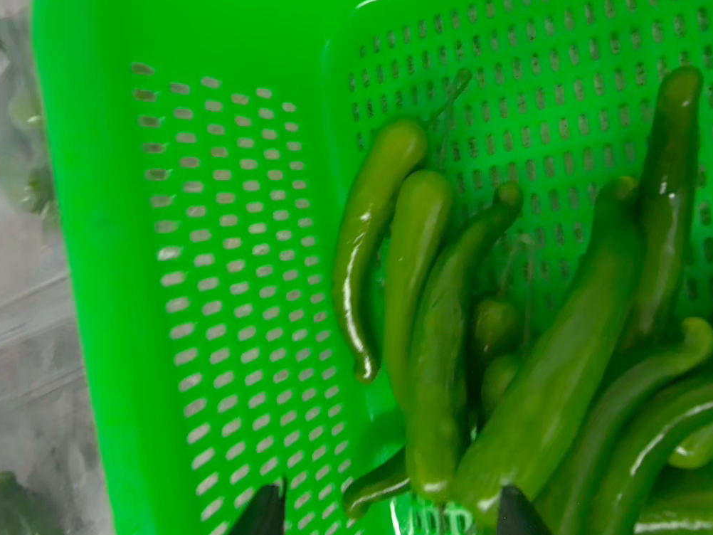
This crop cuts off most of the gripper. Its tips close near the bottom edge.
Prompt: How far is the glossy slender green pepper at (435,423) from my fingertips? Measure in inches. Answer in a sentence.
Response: It's 2.1 inches.

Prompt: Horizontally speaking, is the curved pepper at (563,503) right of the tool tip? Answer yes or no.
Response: yes

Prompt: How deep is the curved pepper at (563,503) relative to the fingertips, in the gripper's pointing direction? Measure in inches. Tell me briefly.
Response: About 1.0 inches along the axis.

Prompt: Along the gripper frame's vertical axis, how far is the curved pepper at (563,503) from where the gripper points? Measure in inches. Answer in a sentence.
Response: The gripper's vertical error to the curved pepper at (563,503), expressed in its own frame, is 1.3 inches down.

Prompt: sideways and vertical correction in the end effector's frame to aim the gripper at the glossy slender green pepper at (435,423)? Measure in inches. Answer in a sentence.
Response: The gripper should go 0.3 inches to the right and 1.0 inches down.

